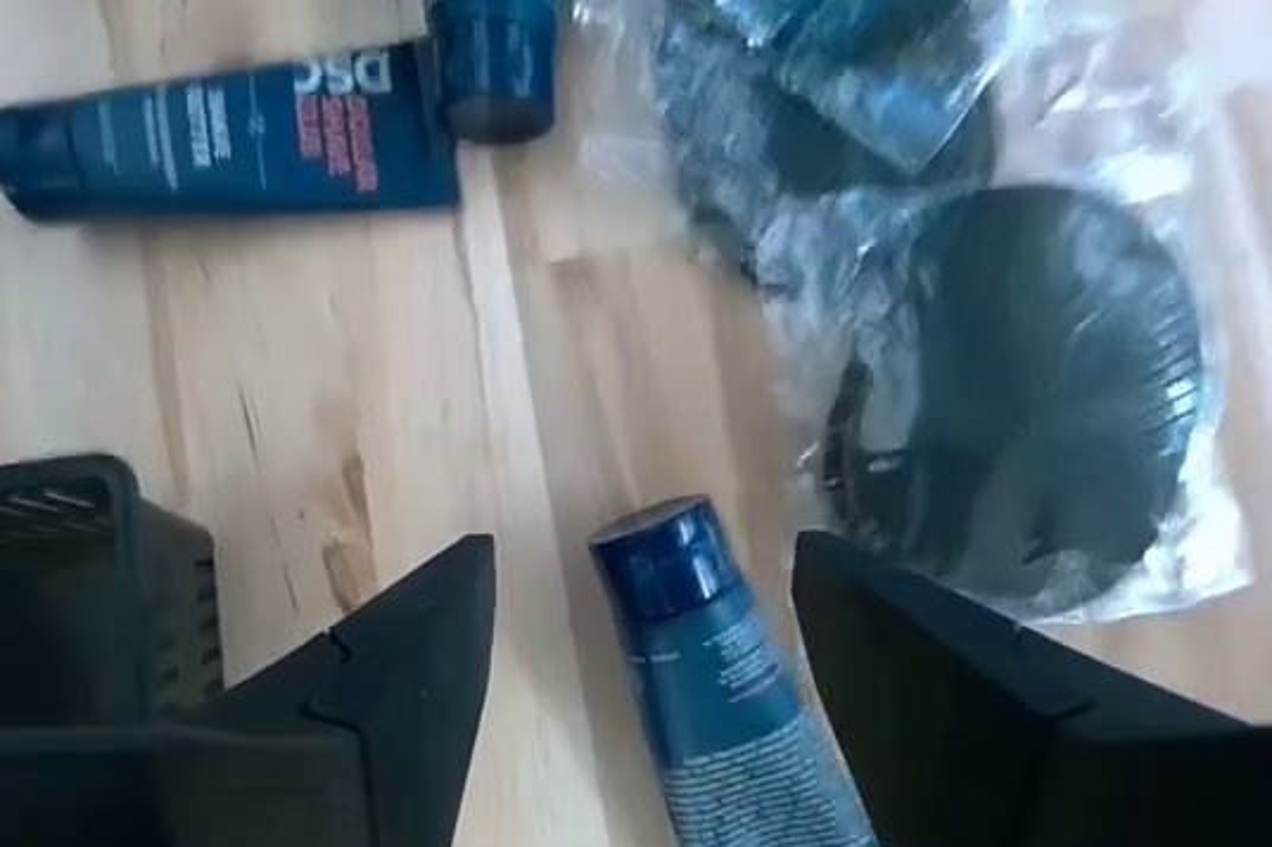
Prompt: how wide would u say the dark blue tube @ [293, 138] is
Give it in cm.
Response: Approximately 3.1 cm

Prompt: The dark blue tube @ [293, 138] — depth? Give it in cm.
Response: Approximately 18.0 cm

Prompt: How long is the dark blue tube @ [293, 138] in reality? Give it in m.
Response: Approximately 0.098 m

